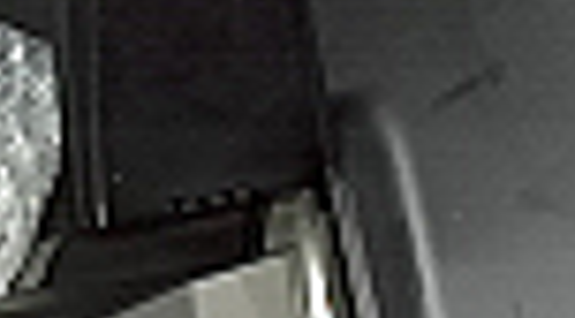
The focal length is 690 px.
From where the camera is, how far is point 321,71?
0.42 m

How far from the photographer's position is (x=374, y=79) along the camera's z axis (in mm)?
409

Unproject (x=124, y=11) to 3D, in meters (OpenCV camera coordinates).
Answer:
(-0.126, -0.114, 0.514)

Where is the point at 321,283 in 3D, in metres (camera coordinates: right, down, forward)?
(0.015, 0.059, 0.333)

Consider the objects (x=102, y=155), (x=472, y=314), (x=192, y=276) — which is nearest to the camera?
(x=192, y=276)

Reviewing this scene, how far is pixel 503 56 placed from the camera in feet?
1.30

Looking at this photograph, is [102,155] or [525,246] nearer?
[525,246]

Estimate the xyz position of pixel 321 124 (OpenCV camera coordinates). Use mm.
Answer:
(20, -21, 412)

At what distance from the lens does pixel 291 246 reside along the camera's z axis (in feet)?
1.09

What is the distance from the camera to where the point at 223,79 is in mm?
471

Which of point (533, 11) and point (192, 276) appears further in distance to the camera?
point (533, 11)

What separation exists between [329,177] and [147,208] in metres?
0.17

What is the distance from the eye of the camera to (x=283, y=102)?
1.479 ft

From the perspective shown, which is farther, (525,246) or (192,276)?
(525,246)

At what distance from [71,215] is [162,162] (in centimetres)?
7.4

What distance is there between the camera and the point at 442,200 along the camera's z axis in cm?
39.3

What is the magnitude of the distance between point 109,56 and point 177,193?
121mm

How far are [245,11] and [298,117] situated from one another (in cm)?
8.8

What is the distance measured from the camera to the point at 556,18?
0.39 m

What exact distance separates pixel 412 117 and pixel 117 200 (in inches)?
8.71

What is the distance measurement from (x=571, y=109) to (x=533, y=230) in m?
0.07

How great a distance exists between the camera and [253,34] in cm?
46.7

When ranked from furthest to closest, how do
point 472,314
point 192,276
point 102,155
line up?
point 102,155 > point 472,314 > point 192,276
